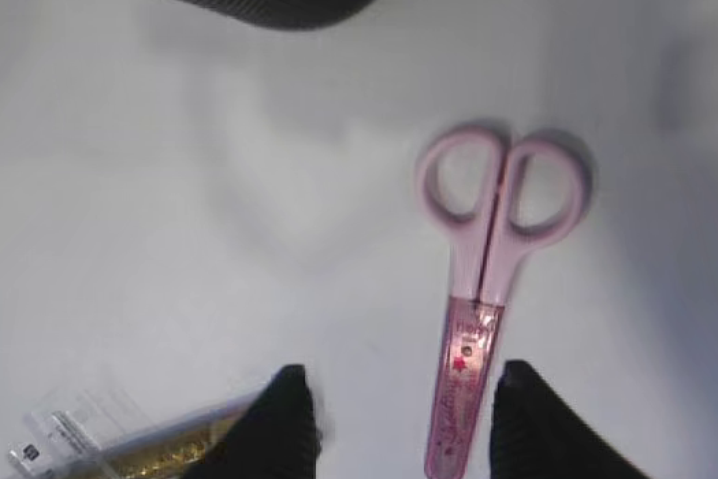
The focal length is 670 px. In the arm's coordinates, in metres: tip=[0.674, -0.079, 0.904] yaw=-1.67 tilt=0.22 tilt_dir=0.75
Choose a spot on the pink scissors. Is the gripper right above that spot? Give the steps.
Pink scissors: at (483, 309)
Where the gripper would land: (444, 233)
Error right in the picture ≈ 0.014 m
Error up in the picture ≈ -0.025 m
Picture right, in the arm's axes = (cos(yaw), sin(yaw)) = (cos(-1.67), sin(-1.67)) = (-0.099, -0.995)
Picture up, in the arm's axes = (-sin(yaw), cos(yaw)) = (0.995, -0.099)
Move = error right * picture right + error up * picture up = 0.014 * (-0.099, -0.995) + (-0.025) * (0.995, -0.099) = (-0.026, -0.011) m
Target = tip + move = (0.674, -0.079) + (-0.026, -0.011) = (0.648, -0.090) m
Length of the move = sqrt((-0.026)^2 + (-0.011)^2) = 0.028 m
Lined up (within 0.02 m)? 0.028 >= 0.02, so no
